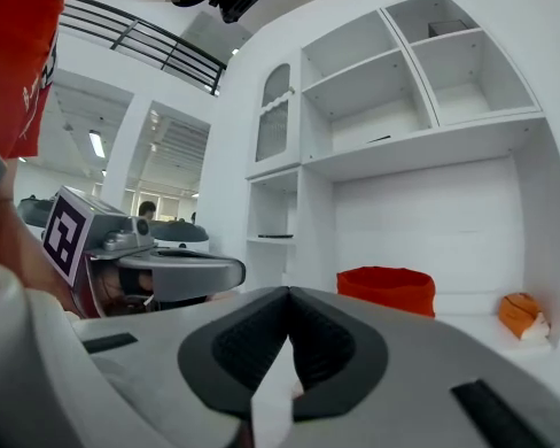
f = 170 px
Is point (366, 249) at a shallower depth than point (218, 67)? yes
Given point (224, 157) and point (256, 139), return the one closer to the camera. point (256, 139)
Would point (334, 161) be more than 250 mm from the camera in this shot? yes
What's the distance between point (224, 157) and point (412, 87) in millimeters? Number only. 1489
Distance of point (334, 161) relative to point (285, 145) in millimeters? Number only. 196
